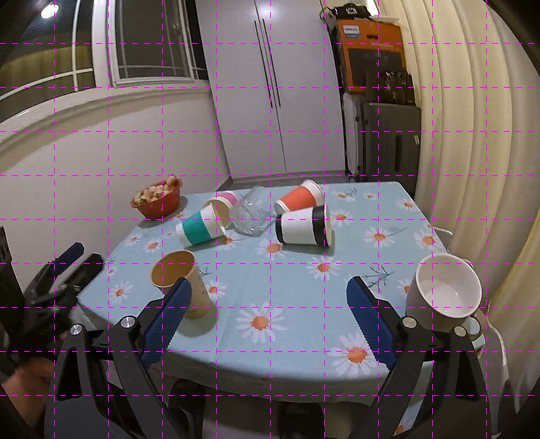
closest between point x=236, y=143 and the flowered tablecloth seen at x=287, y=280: the flowered tablecloth seen at x=287, y=280
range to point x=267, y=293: 297 millimetres
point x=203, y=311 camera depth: 273 millimetres
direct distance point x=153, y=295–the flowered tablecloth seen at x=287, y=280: 241 millimetres
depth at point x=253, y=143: 1624 millimetres
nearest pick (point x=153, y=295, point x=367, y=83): point x=153, y=295
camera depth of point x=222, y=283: 327 millimetres
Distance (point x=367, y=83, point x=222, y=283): 1286 millimetres
